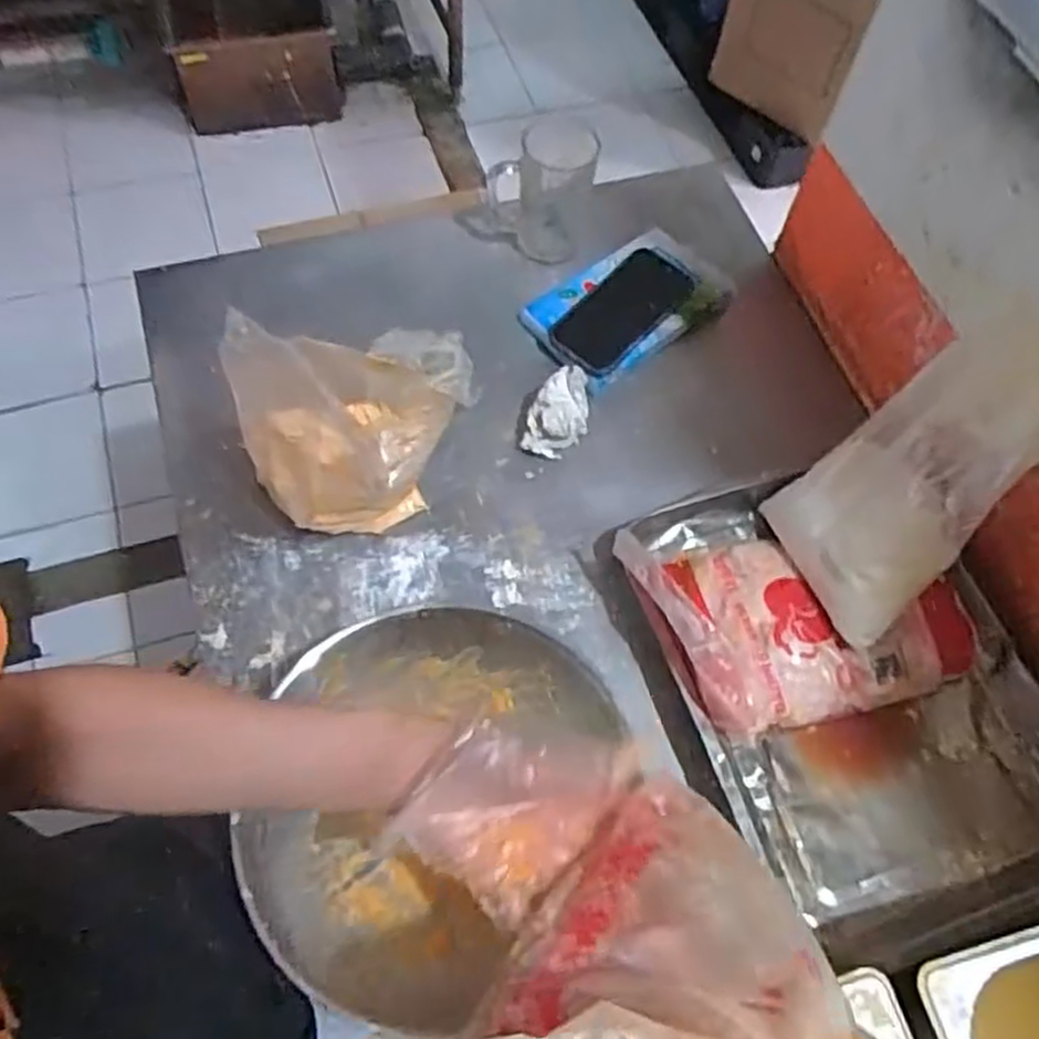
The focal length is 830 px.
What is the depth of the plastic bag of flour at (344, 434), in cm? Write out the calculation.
Edge pixels: (222, 371), (472, 371)
Real size parallel to the image plane ~ 19.3 cm
Size in the image = 472 - 222 = 250 px
Distance = focal length * real size / size in the image = 830 * 19.3 / 250 = 64.1 cm
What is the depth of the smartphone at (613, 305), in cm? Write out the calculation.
Edge pixels: (568, 360), (674, 263)
Real size parallel to the image plane ~ 14.2 cm
Size in the image = sqrt((674 - 568)**2 + (360 - 263)**2) = 144 px
Distance = focal length * real size / size in the image = 830 * 14.2 / 144 = 81.8 cm
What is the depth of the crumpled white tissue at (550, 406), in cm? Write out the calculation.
Edge pixels: (570, 365), (548, 459)
Real size parallel to the image plane ~ 8.9 cm
Size in the image = sqrt((570 - 548)**2 + (459 - 365)**2) = 97 px
Distance = focal length * real size / size in the image = 830 * 8.9 / 97 = 76.2 cm
